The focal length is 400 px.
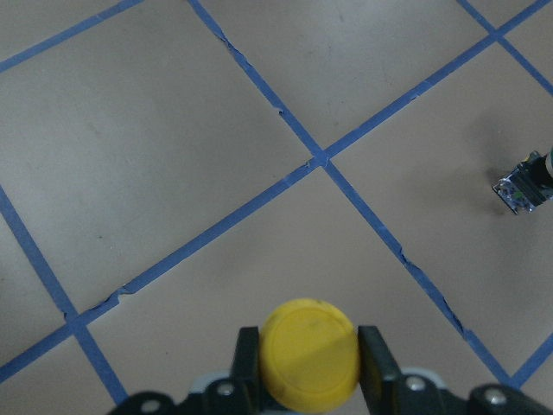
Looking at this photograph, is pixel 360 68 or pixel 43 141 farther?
pixel 360 68

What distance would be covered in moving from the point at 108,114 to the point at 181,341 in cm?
20.6

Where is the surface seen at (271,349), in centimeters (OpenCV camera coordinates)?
(-0.2, 5.0, 14.3)

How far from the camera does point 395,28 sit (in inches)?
16.11

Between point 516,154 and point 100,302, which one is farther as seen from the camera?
point 516,154

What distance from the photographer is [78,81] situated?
36.4 cm

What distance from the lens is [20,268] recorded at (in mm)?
312

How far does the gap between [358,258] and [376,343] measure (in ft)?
0.645

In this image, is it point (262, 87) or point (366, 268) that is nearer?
point (366, 268)

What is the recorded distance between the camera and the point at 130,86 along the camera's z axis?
0.367 metres

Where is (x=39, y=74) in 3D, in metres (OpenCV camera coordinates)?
(-0.217, -0.120, 0.363)

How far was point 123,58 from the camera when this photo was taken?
0.375 m

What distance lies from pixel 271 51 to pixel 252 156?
4.46 inches

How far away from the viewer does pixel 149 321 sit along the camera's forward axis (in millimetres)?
308

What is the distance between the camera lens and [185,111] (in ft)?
1.191

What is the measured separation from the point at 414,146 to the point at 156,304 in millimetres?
263

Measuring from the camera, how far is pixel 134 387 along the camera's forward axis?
0.961ft

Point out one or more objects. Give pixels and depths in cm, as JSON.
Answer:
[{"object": "yellow button", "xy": [309, 353], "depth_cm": 14.4}]
